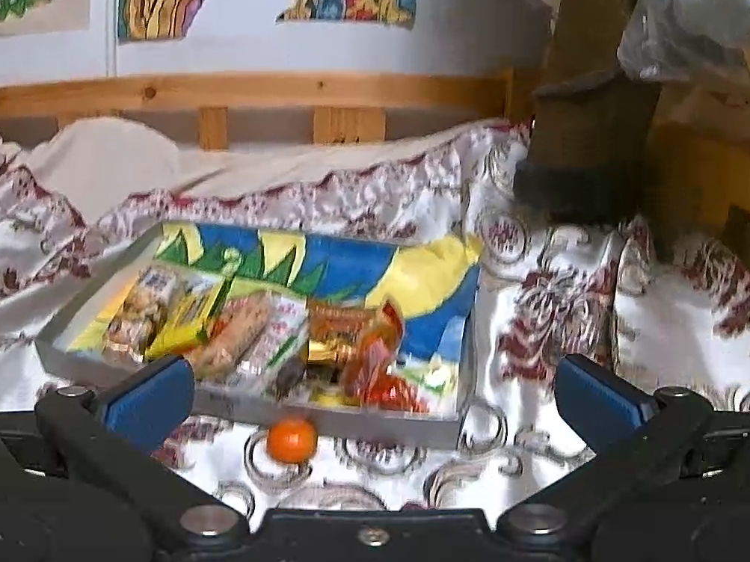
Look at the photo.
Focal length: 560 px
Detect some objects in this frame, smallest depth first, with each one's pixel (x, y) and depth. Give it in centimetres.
- red snack package: [389, 391], 37.4 cm
- yellow snack package: [185, 329], 41.8 cm
- wrapped bread snack: [240, 322], 43.4 cm
- beige pillow: [96, 164], 77.9 cm

